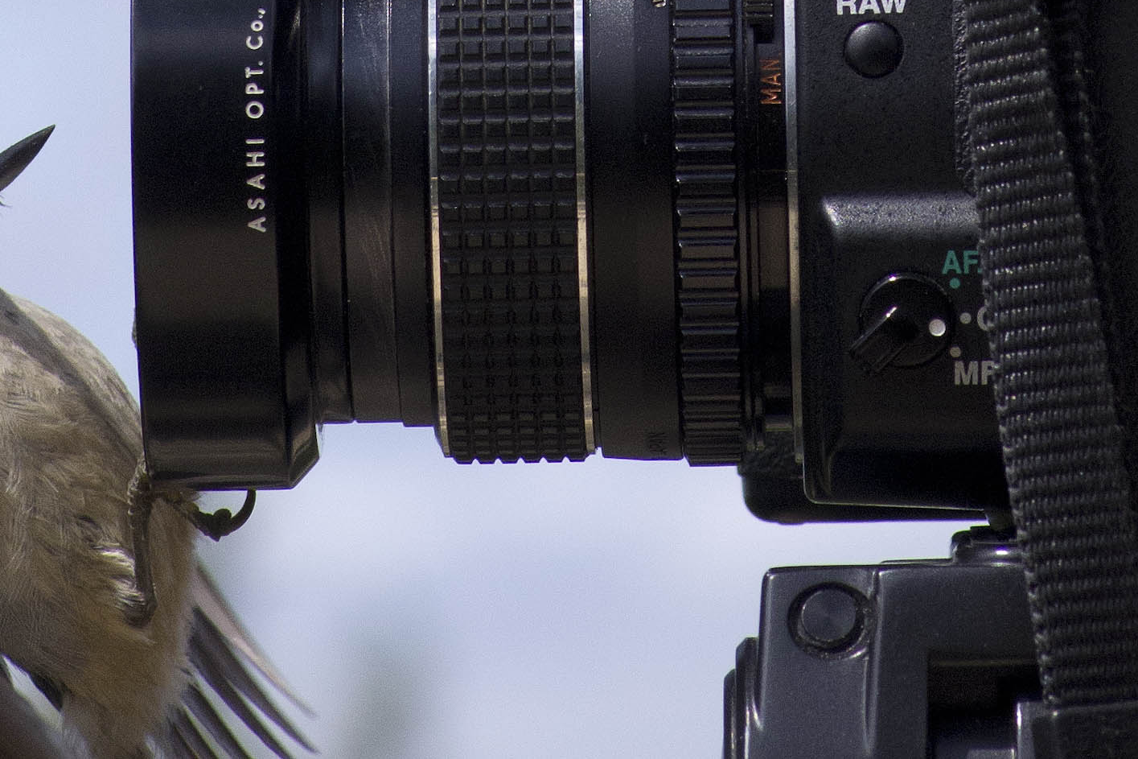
In camera coordinates, the camera lens has a depth of 284 mm.
The z-distance from the camera to the black nylon strap at (1050, 334) is 251 mm.
